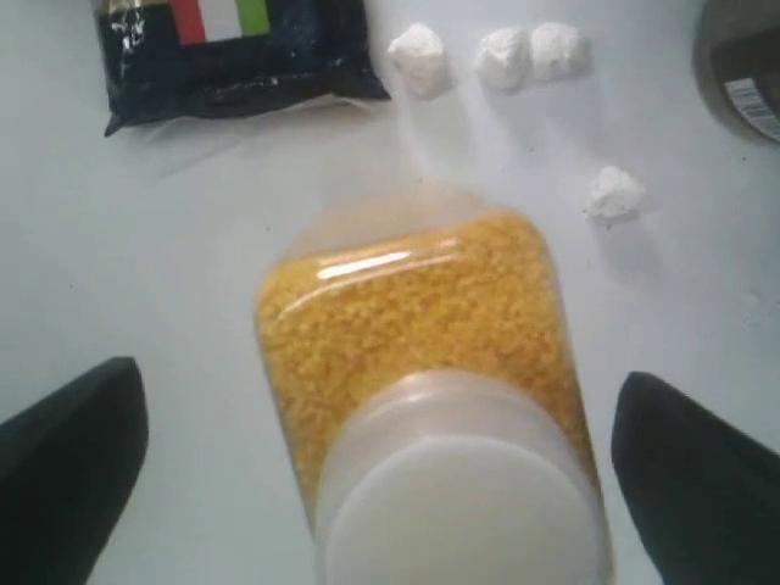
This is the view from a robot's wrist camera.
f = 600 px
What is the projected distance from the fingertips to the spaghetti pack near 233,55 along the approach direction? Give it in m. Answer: Counting only the direction the gripper points, the spaghetti pack near 233,55 is ahead of the jaw tips by 0.118 metres.
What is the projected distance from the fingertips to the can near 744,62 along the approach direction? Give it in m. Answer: Counting only the direction the gripper points, the can near 744,62 is ahead of the jaw tips by 0.102 metres.
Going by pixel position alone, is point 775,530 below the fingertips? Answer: Yes.
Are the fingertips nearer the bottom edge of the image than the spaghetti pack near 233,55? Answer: Yes.
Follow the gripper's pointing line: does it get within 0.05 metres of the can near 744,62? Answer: no
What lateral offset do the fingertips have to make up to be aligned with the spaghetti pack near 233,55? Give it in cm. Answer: The lateral move that lines the hand up with the spaghetti pack near 233,55 is 5.1 centimetres to the left.
